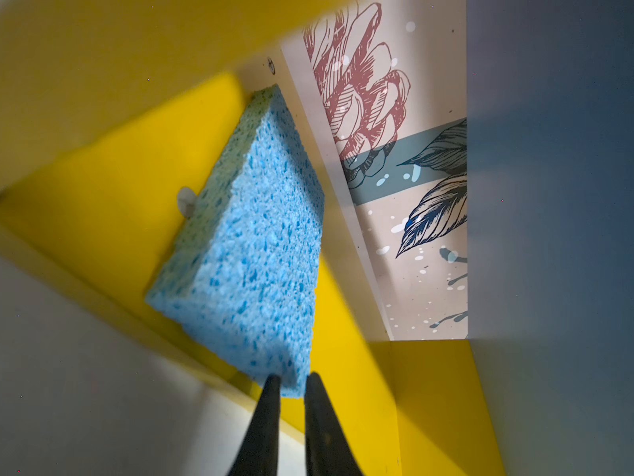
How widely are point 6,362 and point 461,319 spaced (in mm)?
742

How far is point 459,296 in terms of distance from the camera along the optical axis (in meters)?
0.617

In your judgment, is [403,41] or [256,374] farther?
[403,41]

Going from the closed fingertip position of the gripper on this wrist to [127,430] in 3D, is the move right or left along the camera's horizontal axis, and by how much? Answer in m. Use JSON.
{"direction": "left", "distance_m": 0.041}

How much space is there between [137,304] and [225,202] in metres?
0.037

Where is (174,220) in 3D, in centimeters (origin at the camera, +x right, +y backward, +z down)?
(-4.4, -7.8, -0.5)

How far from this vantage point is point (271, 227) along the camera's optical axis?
106 millimetres

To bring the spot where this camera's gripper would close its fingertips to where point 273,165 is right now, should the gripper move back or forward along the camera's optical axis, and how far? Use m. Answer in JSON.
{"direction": "forward", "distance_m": 0.022}

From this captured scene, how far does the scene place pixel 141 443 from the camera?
7.1cm

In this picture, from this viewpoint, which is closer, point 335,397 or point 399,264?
point 335,397

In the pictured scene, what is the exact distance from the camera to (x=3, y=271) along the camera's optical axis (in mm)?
49

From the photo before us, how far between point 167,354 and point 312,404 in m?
0.045

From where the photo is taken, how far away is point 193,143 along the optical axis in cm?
9.0

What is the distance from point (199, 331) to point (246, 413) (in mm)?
60

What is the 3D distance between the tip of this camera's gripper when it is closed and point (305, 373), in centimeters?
1.7

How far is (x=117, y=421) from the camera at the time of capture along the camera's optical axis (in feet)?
0.215

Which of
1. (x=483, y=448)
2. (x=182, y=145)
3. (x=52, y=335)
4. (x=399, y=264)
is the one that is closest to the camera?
(x=52, y=335)

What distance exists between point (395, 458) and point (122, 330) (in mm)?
404

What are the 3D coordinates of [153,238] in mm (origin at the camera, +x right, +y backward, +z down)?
(-45, -70, 0)

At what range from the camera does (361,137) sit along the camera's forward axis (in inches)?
16.54

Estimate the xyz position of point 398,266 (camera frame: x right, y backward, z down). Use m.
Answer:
(0.167, -0.579, 0.055)

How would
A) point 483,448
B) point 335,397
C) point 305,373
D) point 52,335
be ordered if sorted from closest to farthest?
point 52,335 < point 305,373 < point 335,397 < point 483,448

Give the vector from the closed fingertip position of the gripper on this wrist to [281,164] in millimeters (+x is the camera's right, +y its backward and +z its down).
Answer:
(-7, -29, -81)

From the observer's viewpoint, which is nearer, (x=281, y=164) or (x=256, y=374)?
(x=256, y=374)

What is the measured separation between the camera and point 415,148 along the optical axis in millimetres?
427

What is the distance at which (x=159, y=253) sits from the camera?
71mm

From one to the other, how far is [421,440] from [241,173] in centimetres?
45.5
